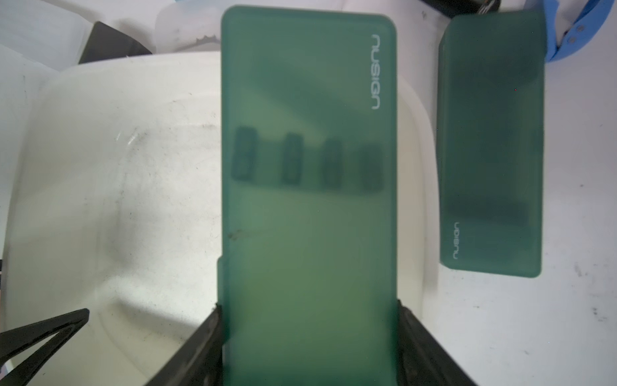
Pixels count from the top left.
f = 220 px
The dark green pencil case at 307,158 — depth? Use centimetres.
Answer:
8.1 cm
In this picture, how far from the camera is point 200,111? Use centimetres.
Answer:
24.1 cm
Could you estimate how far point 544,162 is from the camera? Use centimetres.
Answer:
19.4 cm
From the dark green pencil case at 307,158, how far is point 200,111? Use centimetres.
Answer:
21.0 cm
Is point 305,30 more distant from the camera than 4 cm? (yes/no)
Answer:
Yes
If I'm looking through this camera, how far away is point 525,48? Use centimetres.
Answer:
17.7 cm
